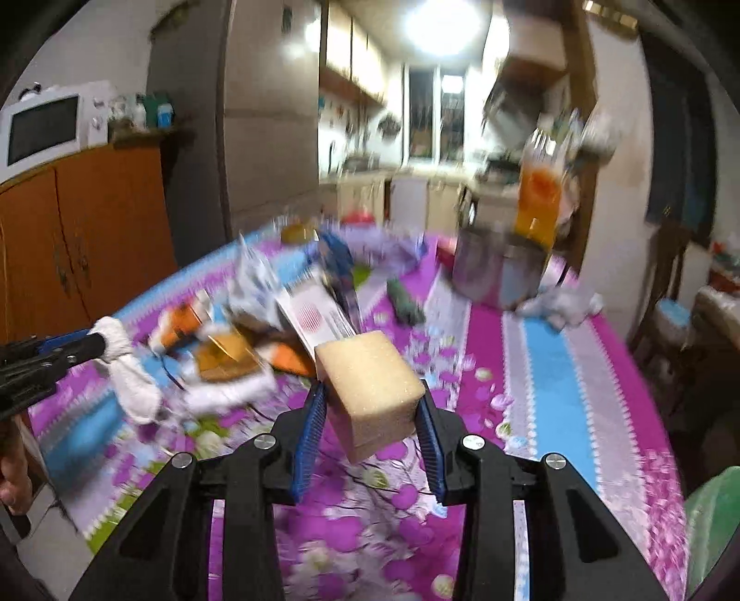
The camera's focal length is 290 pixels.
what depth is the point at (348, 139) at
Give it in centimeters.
279.3 cm.
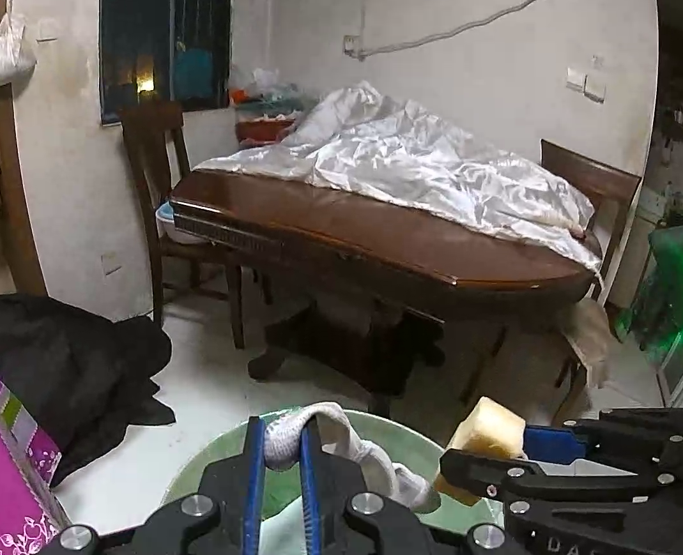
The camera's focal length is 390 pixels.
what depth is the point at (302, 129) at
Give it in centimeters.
157.1 cm.
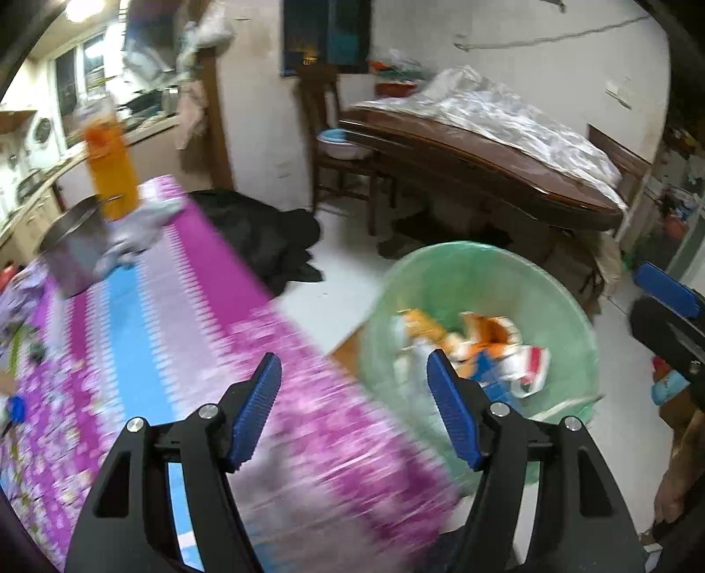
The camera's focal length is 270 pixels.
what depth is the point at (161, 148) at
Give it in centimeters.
102.9 cm.
